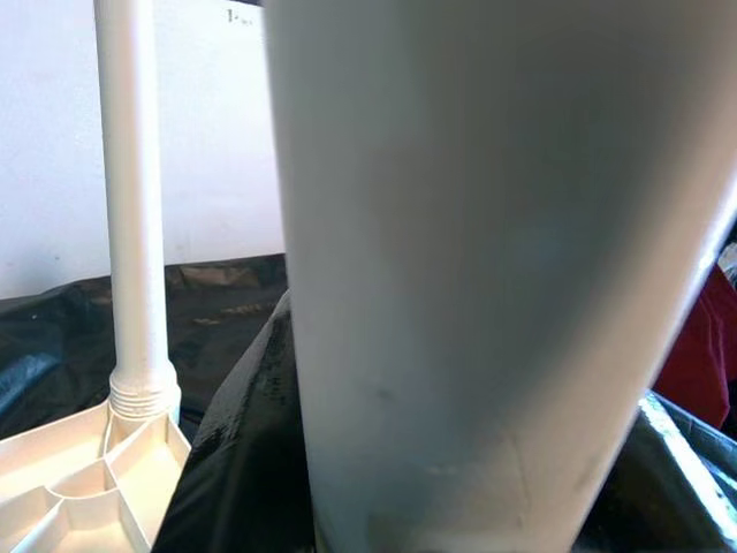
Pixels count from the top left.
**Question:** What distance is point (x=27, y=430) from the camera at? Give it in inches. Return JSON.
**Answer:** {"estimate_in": 15.1}

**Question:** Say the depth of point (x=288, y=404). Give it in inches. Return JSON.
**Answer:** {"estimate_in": 2.5}

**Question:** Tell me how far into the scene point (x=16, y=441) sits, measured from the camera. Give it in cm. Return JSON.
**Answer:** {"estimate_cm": 36.1}

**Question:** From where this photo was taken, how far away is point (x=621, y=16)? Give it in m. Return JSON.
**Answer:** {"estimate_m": 0.039}

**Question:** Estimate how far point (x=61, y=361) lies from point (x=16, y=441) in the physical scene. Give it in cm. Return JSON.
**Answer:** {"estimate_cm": 12.0}

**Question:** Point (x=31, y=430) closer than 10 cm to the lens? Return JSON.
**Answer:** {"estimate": false}

